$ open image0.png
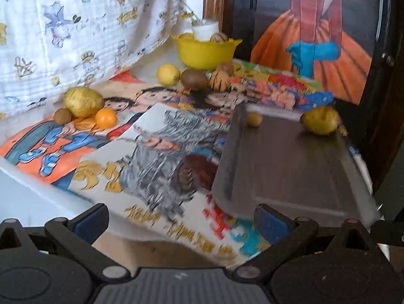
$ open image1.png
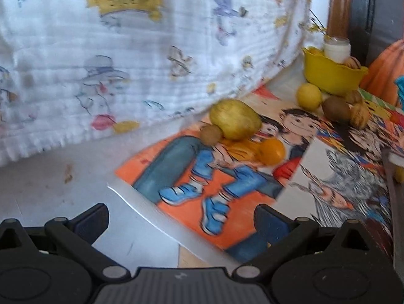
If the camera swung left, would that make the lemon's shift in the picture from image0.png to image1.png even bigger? yes
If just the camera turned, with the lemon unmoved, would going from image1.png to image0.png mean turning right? yes
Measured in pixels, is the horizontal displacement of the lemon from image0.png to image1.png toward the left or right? right
